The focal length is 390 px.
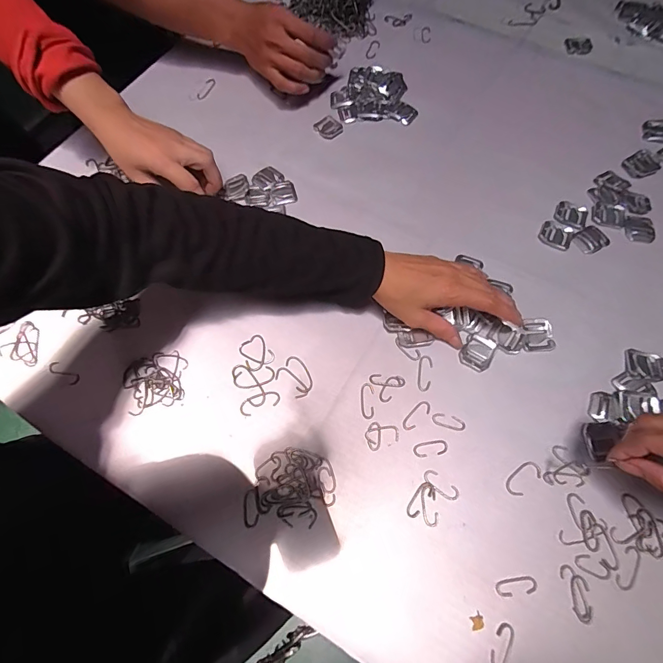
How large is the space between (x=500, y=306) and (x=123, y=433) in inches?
14.77

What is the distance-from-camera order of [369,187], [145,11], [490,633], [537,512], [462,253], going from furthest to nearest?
1. [145,11]
2. [369,187]
3. [462,253]
4. [537,512]
5. [490,633]

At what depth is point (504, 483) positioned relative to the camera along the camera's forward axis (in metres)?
0.35

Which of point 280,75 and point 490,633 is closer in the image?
point 490,633

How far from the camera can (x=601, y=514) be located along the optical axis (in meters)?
0.34

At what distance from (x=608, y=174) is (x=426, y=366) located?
1.126 feet

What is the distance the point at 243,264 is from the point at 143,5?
48.8 centimetres

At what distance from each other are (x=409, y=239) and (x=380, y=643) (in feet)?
1.27

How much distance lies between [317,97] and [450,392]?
1.452ft

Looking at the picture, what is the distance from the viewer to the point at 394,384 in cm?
38.6

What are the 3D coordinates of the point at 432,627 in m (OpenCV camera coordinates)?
(0.080, 0.235, 0.308)

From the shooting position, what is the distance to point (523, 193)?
469mm

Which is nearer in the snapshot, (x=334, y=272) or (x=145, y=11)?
(x=334, y=272)

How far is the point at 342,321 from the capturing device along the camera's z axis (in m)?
0.41

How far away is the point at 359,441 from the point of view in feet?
1.20

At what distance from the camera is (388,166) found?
0.50m

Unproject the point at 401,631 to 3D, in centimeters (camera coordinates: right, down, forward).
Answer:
(5.5, 23.9, 30.8)

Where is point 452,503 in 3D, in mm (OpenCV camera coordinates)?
(106, 152, 342)

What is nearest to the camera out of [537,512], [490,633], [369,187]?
[490,633]

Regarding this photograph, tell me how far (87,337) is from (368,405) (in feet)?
0.99

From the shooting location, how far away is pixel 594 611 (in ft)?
1.01

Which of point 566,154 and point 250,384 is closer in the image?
point 250,384

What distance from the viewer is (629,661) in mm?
295
